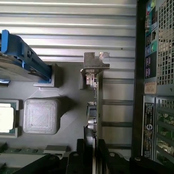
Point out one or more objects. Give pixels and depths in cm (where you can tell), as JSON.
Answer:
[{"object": "hard drive", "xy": [0, 60], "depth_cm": 11.2}, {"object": "case", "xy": [170, 43], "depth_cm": 17.6}, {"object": "gpu", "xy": [96, 105]}, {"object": "tray", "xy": [73, 123], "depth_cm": 25.0}, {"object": "chip", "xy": [2, 117], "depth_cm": 23.1}, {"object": "grey ribbed block", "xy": [41, 115], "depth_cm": 11.1}]

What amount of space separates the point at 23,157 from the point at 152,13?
12.55 inches

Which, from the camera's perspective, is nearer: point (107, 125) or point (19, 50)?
point (19, 50)

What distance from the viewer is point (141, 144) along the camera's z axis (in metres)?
0.24

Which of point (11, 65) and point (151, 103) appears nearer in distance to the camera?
point (11, 65)

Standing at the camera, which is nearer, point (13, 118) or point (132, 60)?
point (13, 118)

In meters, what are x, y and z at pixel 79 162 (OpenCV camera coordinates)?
(-0.005, 0.046, 0.086)

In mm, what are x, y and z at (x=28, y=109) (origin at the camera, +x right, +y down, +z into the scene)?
(-47, 18, 111)

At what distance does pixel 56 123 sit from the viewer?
0.367ft

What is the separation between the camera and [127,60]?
0.873 ft

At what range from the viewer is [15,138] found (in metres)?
0.24

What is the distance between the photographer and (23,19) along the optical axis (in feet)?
0.87

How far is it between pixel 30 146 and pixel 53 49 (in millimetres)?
179

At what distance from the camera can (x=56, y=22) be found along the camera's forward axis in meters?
0.27

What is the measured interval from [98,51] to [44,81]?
11.4 cm

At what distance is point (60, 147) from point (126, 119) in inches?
4.94

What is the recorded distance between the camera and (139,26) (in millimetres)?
249

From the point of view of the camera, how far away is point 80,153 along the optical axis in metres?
0.10
